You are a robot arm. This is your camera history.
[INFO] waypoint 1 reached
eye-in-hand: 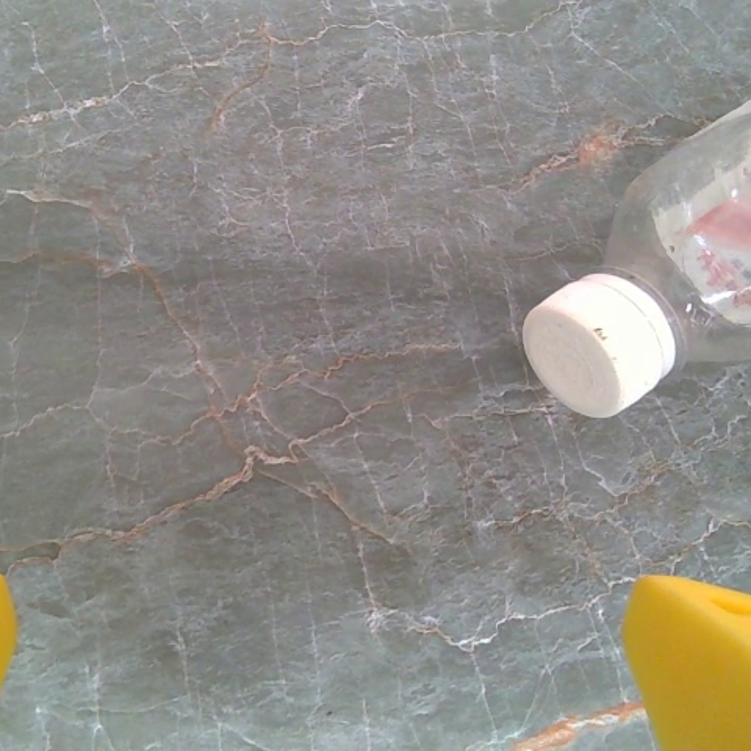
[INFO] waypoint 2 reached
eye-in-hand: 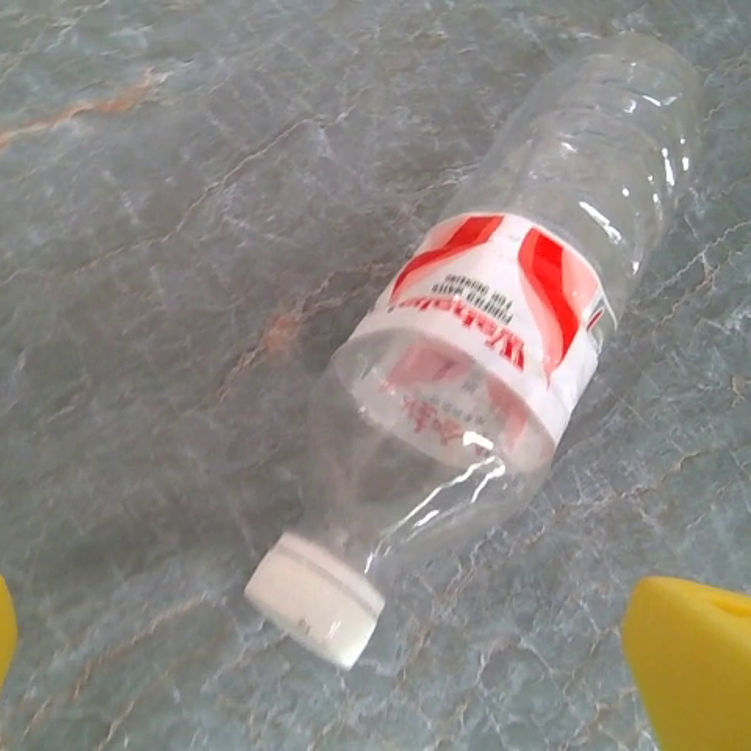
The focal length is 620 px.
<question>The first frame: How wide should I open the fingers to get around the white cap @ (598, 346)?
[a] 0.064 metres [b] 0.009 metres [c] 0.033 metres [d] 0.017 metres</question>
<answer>[c]</answer>
